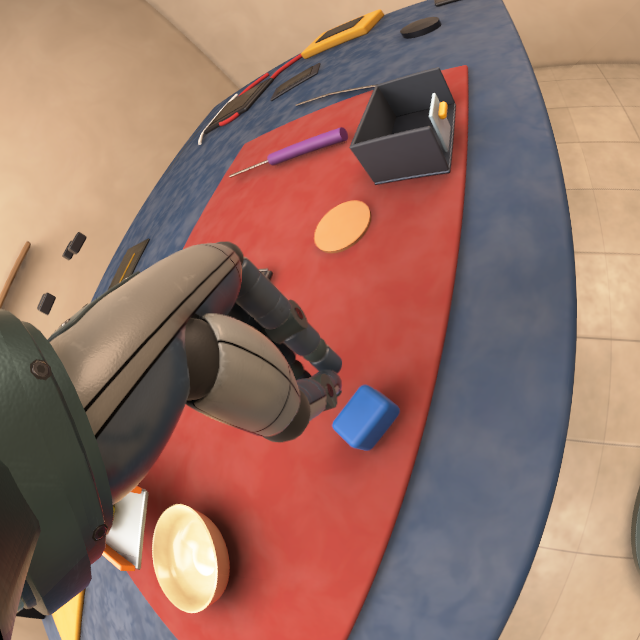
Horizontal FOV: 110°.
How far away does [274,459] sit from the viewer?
0.271m

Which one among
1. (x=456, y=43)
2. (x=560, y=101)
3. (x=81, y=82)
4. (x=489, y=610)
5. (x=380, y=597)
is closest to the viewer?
(x=489, y=610)

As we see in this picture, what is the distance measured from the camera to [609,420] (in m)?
0.623

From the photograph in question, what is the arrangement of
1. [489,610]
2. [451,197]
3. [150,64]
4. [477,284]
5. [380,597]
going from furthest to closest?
[150,64] → [451,197] → [477,284] → [380,597] → [489,610]

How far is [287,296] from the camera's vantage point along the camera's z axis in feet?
1.158

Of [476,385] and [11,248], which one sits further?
[11,248]

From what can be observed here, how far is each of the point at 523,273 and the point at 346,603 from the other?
28.0 centimetres

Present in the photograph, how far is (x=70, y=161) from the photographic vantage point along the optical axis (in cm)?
131.9

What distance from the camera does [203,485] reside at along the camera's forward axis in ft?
0.999

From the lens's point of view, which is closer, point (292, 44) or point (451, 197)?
point (451, 197)

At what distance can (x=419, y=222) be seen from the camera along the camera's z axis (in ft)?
0.960

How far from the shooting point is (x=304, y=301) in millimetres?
334

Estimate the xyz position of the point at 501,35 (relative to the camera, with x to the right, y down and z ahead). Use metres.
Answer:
(0.319, -0.500, 0.368)

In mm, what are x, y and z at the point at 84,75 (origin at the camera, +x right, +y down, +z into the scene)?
(-1401, -1454, 1237)

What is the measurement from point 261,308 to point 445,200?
0.231m

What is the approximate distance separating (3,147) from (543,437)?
2.186 metres

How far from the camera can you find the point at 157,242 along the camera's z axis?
2.486ft

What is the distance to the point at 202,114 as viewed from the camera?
6.359ft

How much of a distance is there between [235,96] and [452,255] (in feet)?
4.205

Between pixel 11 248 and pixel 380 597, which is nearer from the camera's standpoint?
pixel 380 597

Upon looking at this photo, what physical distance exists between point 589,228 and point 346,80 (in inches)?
36.66

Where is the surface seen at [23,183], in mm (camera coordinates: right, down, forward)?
(-1536, -707, 1130)

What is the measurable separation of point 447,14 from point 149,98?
191.1 cm
